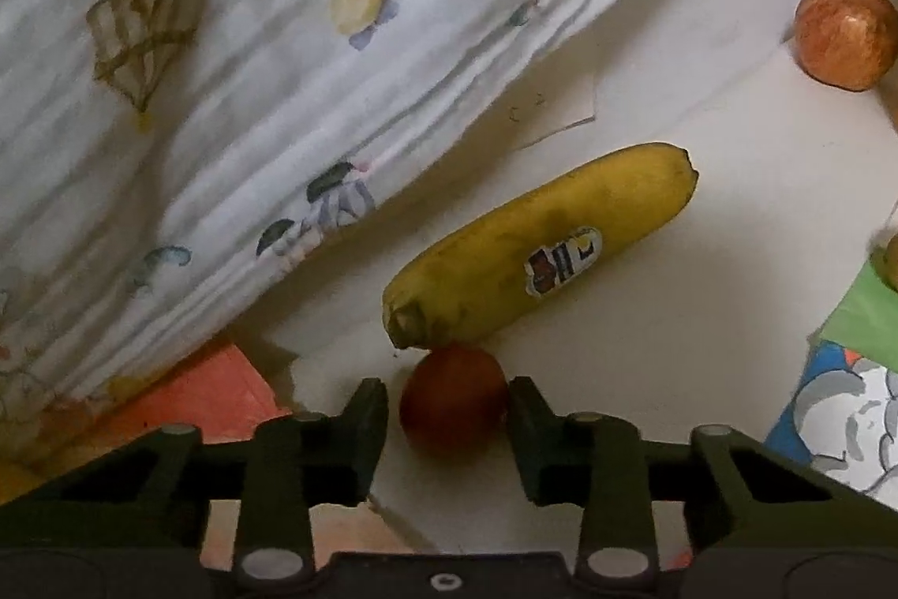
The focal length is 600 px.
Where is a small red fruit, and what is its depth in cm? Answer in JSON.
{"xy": [454, 401], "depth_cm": 15.2}
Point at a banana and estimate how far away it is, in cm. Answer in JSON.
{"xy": [537, 249], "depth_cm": 18.4}
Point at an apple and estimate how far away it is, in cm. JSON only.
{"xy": [845, 34], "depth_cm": 24.0}
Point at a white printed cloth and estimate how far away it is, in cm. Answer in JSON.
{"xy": [202, 23], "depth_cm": 11.9}
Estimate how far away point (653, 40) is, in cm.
24.2
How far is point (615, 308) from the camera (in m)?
0.191
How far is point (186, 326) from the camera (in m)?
0.152
